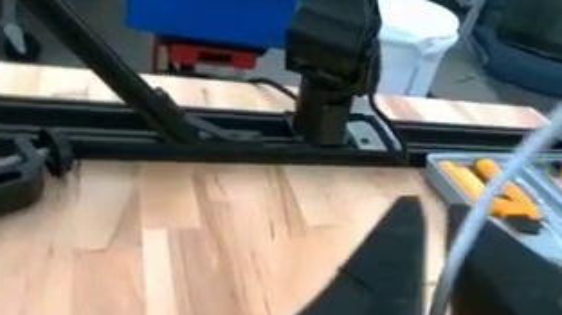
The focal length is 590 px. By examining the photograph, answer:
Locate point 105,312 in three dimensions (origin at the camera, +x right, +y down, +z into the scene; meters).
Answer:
(-0.105, 0.095, 0.388)

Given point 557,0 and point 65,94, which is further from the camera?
point 557,0

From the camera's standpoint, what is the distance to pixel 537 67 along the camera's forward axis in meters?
1.934

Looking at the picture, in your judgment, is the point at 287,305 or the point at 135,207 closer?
the point at 287,305

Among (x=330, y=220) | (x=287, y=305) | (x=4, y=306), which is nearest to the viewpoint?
(x=4, y=306)

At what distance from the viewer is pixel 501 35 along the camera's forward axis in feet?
7.267

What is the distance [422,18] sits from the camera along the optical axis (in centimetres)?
173.8

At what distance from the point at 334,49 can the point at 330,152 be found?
10.9cm

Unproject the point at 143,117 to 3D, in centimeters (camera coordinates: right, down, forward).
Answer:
(-11.5, -3.5, 52.7)

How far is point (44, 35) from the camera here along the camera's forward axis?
2417 millimetres

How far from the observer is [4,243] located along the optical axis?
427 mm

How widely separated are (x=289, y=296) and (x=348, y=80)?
0.221 meters

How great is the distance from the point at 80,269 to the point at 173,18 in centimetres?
155.4

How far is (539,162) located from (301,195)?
0.977 ft

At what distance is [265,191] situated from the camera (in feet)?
1.743

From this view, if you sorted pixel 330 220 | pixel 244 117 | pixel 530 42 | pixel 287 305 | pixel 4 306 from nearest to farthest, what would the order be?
pixel 4 306 < pixel 287 305 < pixel 330 220 < pixel 244 117 < pixel 530 42

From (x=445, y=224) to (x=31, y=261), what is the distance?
14.92 inches

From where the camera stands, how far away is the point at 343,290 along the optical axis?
0.070m

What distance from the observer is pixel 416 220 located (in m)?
0.091

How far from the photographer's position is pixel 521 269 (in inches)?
2.82

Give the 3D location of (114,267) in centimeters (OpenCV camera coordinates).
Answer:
(-10.9, 7.4, 42.3)

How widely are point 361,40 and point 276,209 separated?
0.168m

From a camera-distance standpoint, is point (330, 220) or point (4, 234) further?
point (330, 220)
